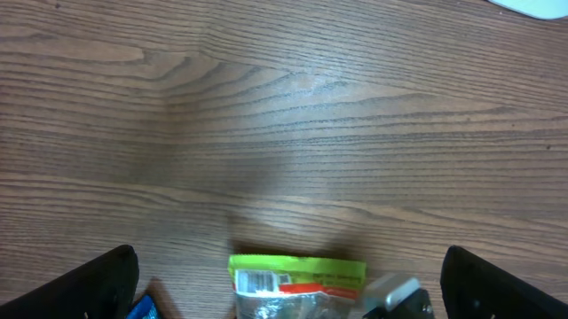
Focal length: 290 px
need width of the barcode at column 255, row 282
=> Maybe 22 mm.
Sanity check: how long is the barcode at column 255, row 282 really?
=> I'd say 40 mm.
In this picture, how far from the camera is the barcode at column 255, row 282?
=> About 282 mm from the camera.
